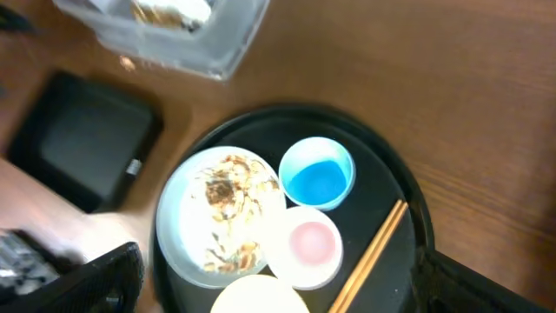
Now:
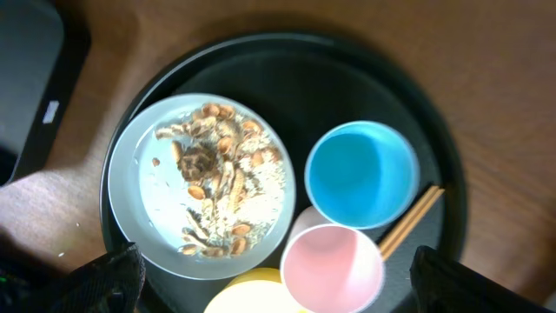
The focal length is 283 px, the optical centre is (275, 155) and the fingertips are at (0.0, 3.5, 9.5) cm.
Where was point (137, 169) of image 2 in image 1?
[179, 202]
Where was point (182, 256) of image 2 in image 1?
[203, 272]
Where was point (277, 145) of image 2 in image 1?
[275, 178]
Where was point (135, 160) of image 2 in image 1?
[178, 195]
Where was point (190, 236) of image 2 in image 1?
[211, 253]
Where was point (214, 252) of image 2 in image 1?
[227, 267]
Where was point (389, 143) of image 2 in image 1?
[343, 159]
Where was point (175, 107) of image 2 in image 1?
[208, 156]
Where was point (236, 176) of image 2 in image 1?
[245, 202]
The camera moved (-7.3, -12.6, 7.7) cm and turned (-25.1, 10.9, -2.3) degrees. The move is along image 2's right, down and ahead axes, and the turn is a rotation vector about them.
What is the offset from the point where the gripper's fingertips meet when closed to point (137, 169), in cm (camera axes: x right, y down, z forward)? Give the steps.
In image 1: (179, 202)
Lens distortion: small
Without the rotation = (179, 202) rotated by (25.1, -10.9, 2.3) degrees = (110, 68)
Parallax in y = 68 - 169 = -101 px
Pixels from centre = 68 - 155 = -87 px
Depth = (focal length * move down - pixels from centre * move ahead) / parallax = (283 * (-12.6) - (-87) * 7.7) / (-101) = (-3565.8 - (-669.9)) / (-101) = -2895.9 / (-101) = 28.7 cm
Right of the camera = (x - centre x) * depth / focal length = (137 - 275) * 28.7 / 283 = -14.0 cm
Down from the camera = (y - centre y) * depth / focal length = (169 - 155) * 28.7 / 283 = 1.4 cm
From the fingertips = (right, down, depth) - fingertips = (-14.0, 1.4, 28.7) - (0.0, 3.5, 9.5) = (-14.0, -2.1, 19.2) cm
Between the fingers? no
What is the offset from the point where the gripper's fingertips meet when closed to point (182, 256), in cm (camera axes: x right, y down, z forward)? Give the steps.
In image 1: (203, 272)
Lens distortion: small
Without the rotation = (203, 272) rotated by (25.1, -10.9, 2.3) degrees = (147, 141)
Parallax in y = 141 - 256 = -115 px
Pixels from centre = 141 - 155 = -14 px
Depth = (focal length * move down - pixels from centre * move ahead) / parallax = (283 * (-12.6) - (-14) * 7.7) / (-115) = (-3565.8 - (-107.8)) / (-115) = -3458 / (-115) = 30.1 cm
Right of the camera = (x - centre x) * depth / focal length = (182 - 275) * 30.1 / 283 = -9.9 cm
Down from the camera = (y - centre y) * depth / focal length = (256 - 155) * 30.1 / 283 = 10.7 cm
From the fingertips = (right, down, depth) - fingertips = (-9.9, 10.7, 30.1) - (0.0, 3.5, 9.5) = (-9.9, 7.2, 20.6) cm
Between the fingers? no
